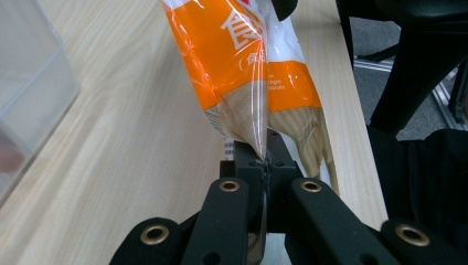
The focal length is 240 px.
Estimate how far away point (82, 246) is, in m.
0.150
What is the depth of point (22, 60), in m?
0.161
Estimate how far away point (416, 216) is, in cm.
23.3
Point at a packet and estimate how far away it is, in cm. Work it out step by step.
Location: (219, 28)
Edges: (194, 86), (265, 60)
Apparent size = sqrt((265 - 194)^2 + (86 - 60)^2) = 76 px
Real size: about 3.5 cm
Depth = focal length * real size / apparent size = 240 * 3.5 / 76 = 11.1 cm
